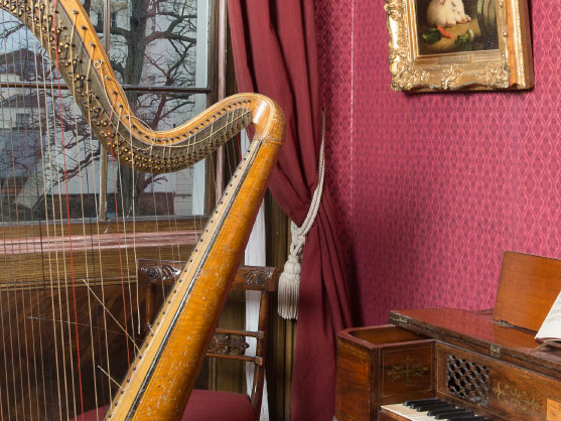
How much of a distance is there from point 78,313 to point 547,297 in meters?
1.73

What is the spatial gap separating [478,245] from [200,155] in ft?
3.47

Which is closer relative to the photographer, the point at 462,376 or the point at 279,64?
the point at 462,376

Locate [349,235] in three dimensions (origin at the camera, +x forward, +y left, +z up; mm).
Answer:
(3655, -251, -89)

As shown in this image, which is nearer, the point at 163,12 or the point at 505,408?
the point at 505,408

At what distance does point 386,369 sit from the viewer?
2379 millimetres

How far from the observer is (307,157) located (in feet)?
11.4

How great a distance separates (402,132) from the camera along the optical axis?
10.9ft

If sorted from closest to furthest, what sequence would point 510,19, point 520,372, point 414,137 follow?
point 520,372 < point 510,19 < point 414,137

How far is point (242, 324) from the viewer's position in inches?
142

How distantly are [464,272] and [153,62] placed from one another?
1270 millimetres

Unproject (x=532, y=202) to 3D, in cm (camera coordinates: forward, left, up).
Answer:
(272, -69, 2)

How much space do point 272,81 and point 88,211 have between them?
74cm

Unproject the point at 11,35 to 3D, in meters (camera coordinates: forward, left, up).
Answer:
(3.15, 0.79, 0.52)

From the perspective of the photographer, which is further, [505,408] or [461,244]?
[461,244]

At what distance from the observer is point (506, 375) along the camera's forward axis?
84.6 inches

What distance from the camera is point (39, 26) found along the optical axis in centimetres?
179

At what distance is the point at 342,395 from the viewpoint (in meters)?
2.49

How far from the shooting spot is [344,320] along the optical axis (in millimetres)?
3506

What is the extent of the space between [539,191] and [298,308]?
1.11m

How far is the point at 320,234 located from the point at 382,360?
114cm

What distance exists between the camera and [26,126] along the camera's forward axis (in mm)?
3214

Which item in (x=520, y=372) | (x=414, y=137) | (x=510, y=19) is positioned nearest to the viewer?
(x=520, y=372)
